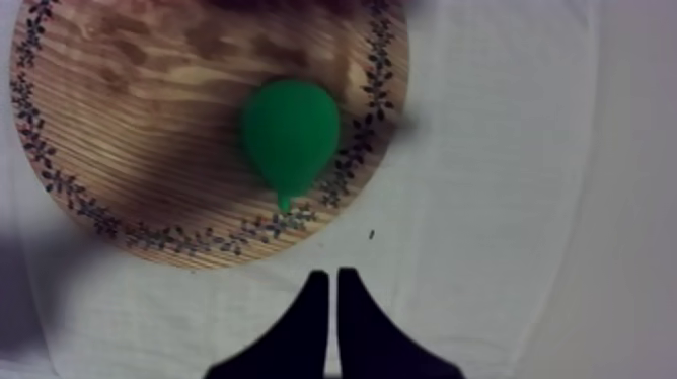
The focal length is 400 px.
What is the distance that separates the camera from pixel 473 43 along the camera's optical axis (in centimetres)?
29.7

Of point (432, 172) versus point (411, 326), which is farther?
point (411, 326)

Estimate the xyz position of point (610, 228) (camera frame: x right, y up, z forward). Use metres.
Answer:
(0.286, -0.041, 0.343)

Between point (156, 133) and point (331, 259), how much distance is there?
0.558 feet

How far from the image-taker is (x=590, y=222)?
367mm

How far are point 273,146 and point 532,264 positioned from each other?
12.11 inches

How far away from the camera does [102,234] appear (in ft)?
0.838

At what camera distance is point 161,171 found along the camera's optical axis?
0.870ft

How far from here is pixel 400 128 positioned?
0.994 feet

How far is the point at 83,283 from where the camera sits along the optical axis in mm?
271

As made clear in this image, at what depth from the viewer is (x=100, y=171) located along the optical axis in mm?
249

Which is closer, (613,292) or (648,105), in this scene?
(648,105)

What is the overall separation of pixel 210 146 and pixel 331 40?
11.5 centimetres

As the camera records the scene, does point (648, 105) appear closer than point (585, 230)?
Yes

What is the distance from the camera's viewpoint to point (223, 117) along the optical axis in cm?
26.7

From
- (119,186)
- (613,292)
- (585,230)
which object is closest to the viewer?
(119,186)

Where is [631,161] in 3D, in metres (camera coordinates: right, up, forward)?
(0.298, 0.029, 0.320)

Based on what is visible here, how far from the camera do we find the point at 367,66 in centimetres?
27.7

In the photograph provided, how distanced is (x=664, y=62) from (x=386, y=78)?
286mm

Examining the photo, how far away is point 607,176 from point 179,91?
409 mm

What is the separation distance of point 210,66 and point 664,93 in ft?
1.334

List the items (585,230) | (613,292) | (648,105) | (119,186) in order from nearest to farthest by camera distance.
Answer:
1. (119,186)
2. (648,105)
3. (613,292)
4. (585,230)

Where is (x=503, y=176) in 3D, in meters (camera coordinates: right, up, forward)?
(0.151, 0.012, 0.341)
